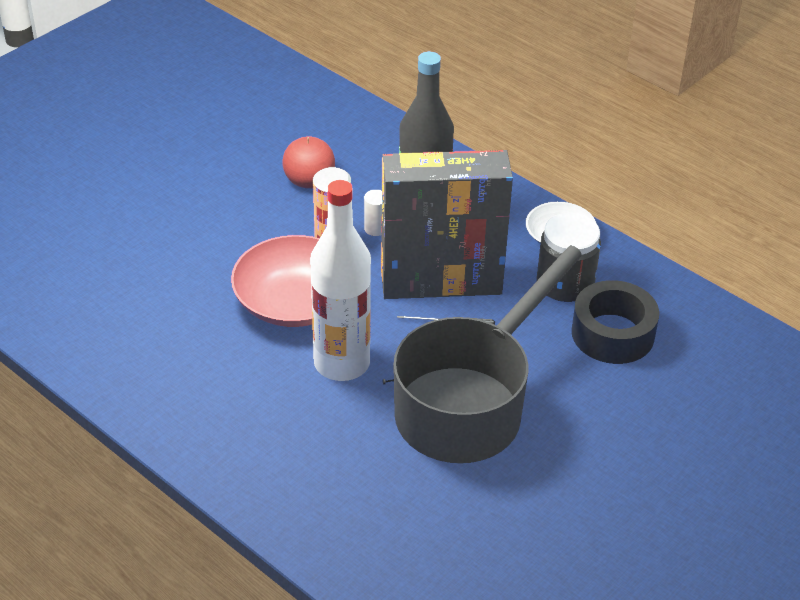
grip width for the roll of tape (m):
0.11
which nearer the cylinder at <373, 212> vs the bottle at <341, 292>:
bottle
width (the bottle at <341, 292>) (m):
0.07
